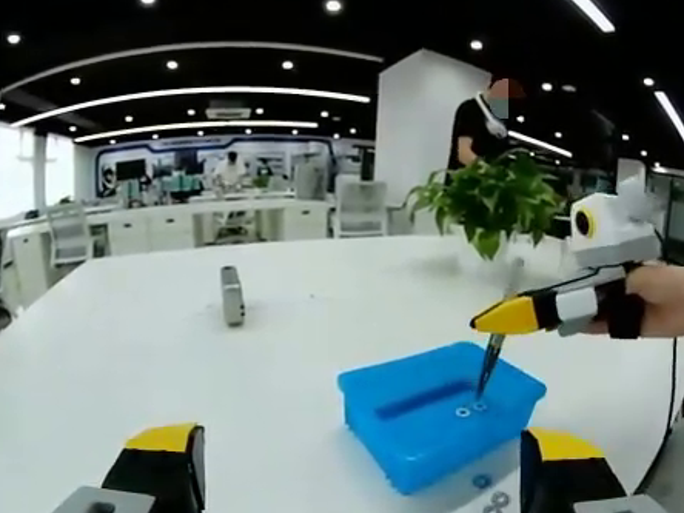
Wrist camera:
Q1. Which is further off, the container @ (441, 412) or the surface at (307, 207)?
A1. the surface at (307, 207)

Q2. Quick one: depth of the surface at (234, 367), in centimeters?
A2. 37.4 centimeters

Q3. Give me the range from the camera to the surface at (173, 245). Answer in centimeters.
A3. 239.9 centimeters

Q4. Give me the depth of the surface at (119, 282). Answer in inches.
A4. 26.2 inches

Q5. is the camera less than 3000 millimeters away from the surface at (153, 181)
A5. no

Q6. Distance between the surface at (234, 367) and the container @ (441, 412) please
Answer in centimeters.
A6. 25.0 centimeters

